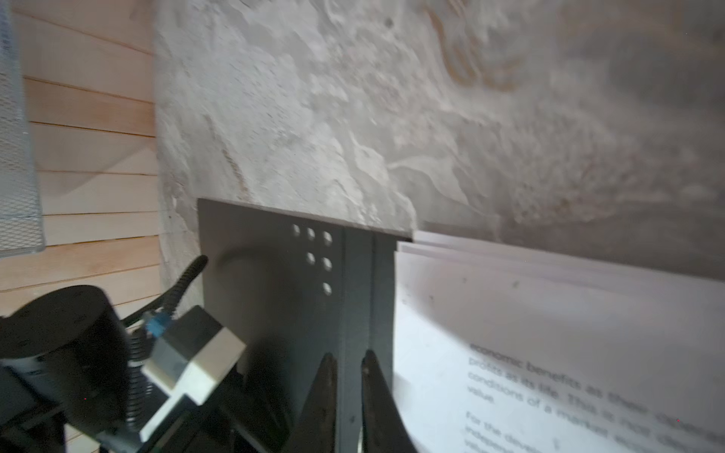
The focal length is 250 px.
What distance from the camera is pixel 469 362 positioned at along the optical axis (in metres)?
0.100

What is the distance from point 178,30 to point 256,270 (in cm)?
28.2

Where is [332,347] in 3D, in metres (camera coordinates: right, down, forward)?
(-0.008, 0.072, 0.155)

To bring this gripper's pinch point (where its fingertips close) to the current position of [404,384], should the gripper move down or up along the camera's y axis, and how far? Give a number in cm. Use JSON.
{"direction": "down", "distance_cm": 2.2}

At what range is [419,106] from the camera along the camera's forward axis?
10.5cm

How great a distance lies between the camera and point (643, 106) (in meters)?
0.065

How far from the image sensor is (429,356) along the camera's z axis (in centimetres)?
11.1

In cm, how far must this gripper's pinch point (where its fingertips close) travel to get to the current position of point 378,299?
4.0

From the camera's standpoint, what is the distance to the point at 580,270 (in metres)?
0.076

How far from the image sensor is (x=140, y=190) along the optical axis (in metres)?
0.474

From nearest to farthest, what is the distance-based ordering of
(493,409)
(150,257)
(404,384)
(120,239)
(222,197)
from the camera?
(493,409) < (404,384) < (222,197) < (120,239) < (150,257)

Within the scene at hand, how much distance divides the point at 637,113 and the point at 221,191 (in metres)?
0.268

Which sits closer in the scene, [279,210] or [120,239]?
[279,210]

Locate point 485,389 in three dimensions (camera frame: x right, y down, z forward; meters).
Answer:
(0.053, 0.060, 0.097)

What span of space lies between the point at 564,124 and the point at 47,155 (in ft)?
1.974

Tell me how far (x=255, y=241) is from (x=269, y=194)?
4.2 cm

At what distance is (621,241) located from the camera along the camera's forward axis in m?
0.070

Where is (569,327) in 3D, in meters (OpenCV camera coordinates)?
(0.069, 0.031, 0.078)

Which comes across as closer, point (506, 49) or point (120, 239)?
point (506, 49)

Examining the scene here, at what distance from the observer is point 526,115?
8.2 centimetres

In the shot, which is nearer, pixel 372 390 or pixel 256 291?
pixel 372 390

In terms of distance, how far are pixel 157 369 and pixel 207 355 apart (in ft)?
0.116

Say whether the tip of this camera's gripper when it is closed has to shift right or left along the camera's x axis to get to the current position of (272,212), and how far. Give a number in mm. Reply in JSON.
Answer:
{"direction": "left", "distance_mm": 54}

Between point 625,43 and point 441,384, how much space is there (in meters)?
0.121

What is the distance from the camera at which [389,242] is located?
0.121 m

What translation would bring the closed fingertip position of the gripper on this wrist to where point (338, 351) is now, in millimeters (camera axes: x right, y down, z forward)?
(-3, 22, 57)

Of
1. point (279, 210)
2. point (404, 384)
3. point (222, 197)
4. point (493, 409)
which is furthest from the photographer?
point (222, 197)
